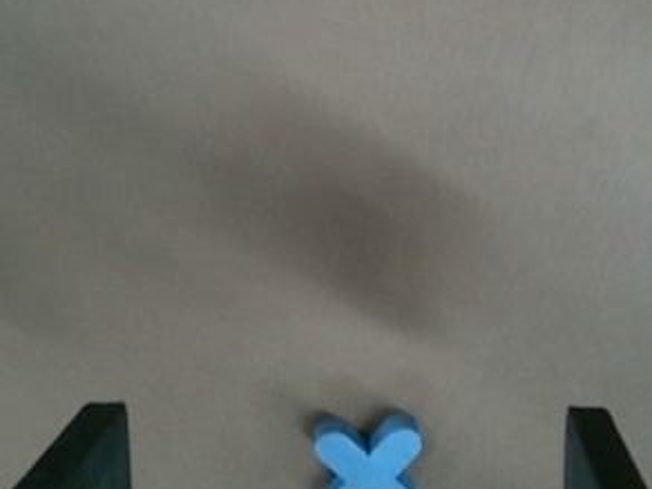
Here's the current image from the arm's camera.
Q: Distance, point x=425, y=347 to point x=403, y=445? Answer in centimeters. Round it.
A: 2 centimeters.
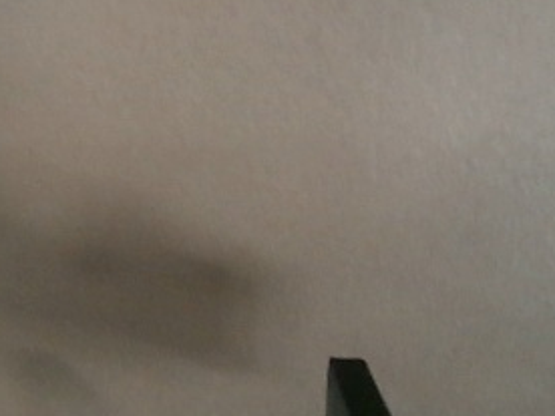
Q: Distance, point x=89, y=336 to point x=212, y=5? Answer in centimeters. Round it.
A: 8 centimeters.
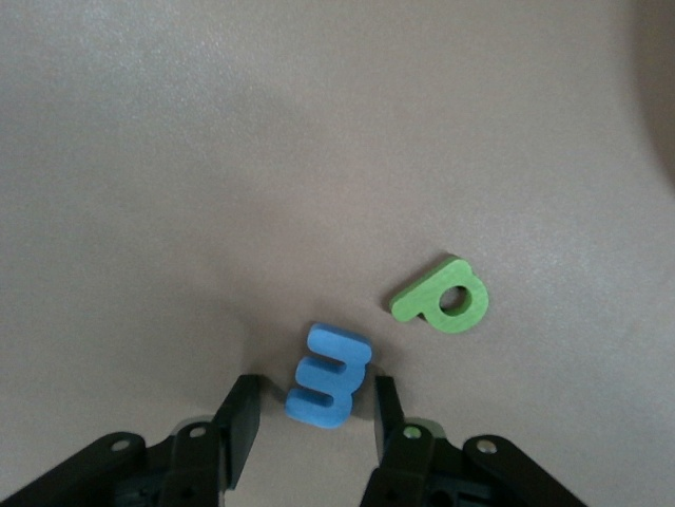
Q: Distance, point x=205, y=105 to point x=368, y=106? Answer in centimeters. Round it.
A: 5 centimeters.
